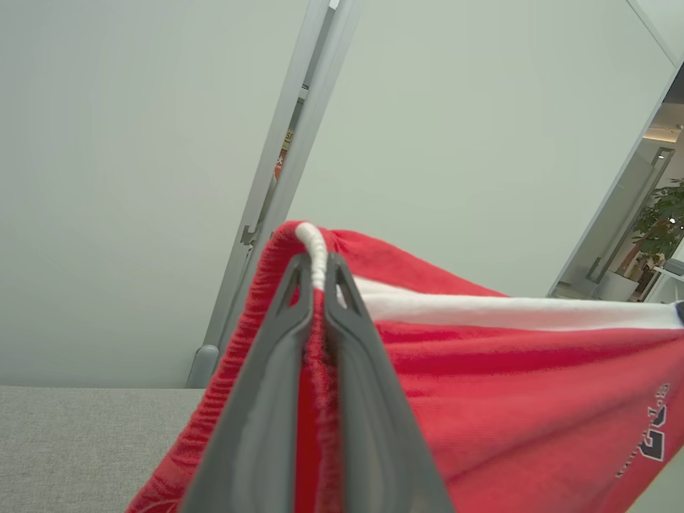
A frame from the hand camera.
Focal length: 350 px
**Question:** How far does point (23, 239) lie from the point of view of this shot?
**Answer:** I'd say 0.460 m.

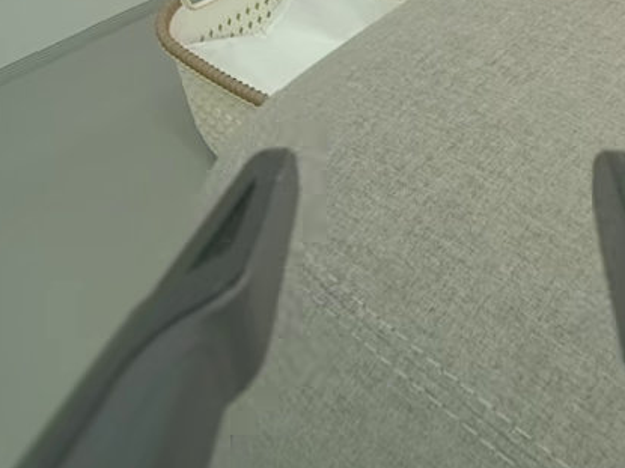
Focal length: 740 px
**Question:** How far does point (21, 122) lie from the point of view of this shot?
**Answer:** I'd say 0.709 m.

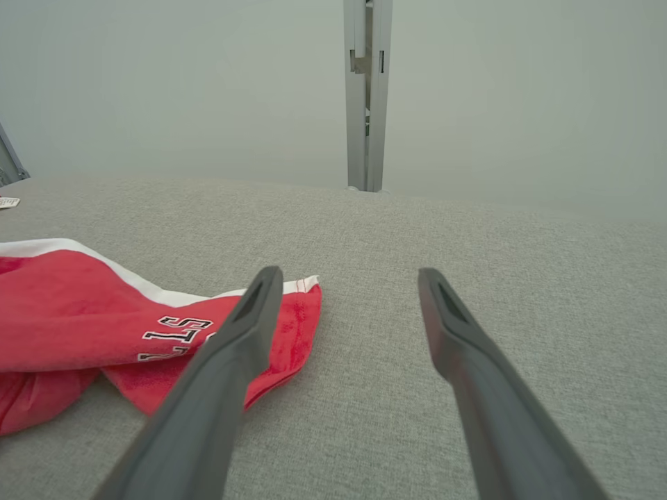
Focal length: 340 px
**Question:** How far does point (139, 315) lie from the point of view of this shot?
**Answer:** I'd say 0.192 m.

